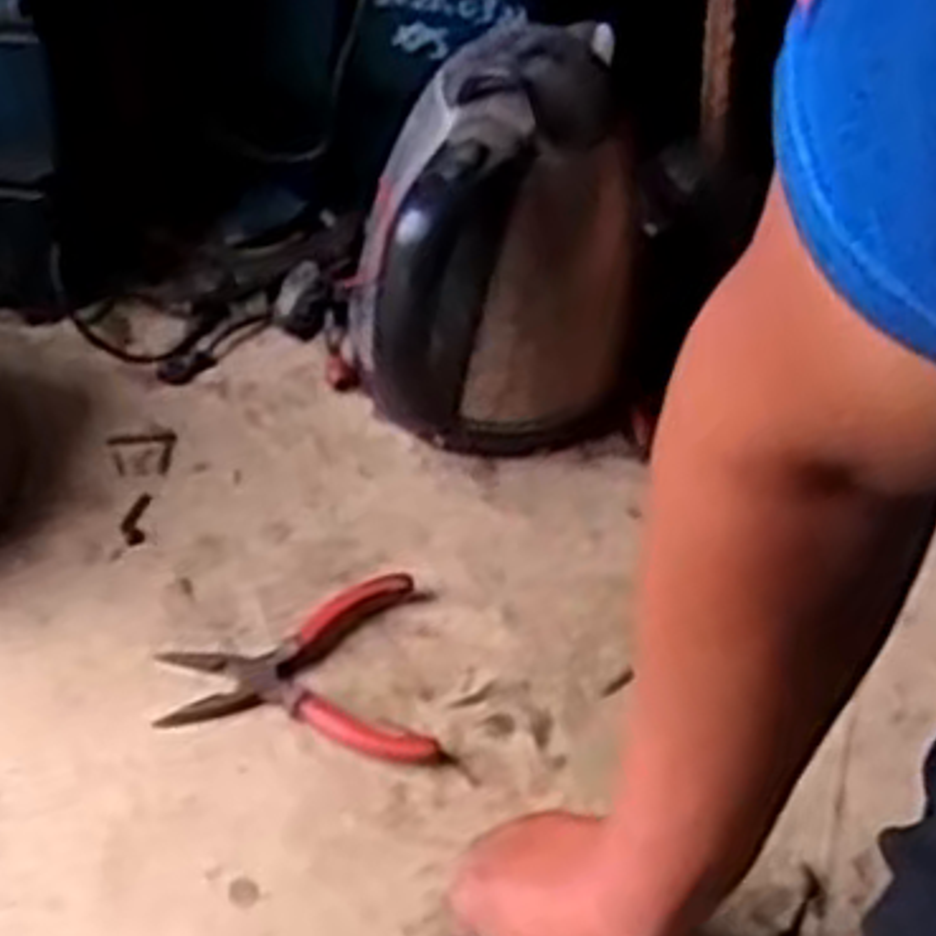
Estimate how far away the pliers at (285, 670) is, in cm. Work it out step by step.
Opposite edges: (155, 725), (446, 750)
Physical size across the view ≈ 14.8 cm
Apparent size = √((446 − 155)² + (750 − 725)²) = 292 px
Focal length ≈ 1670 px
Distance from the camera = focal length × physical size ÷ apparent size = 1670 × 14.8 ÷ 292 = 84.6 cm
